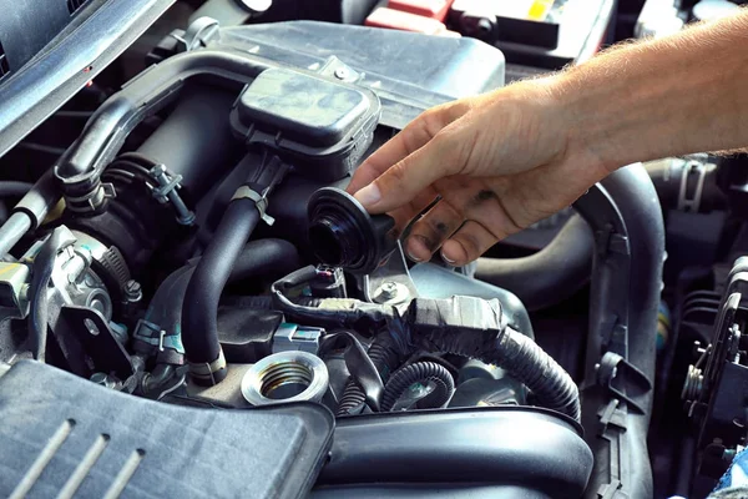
The camera depth at the black engine hose at x=222, y=270 is 109.9 centimetres.
The camera depth at the black plastic cover at x=380, y=60 is 136.2 centimetres.
The camera depth at the black cable sheath at x=41, y=288 is 103.4 centimetres.
For the black cable sheath at x=41, y=288, the width is 1.2 centimetres.
The true width of the black engine hose at x=222, y=270 is 2.7 centimetres.
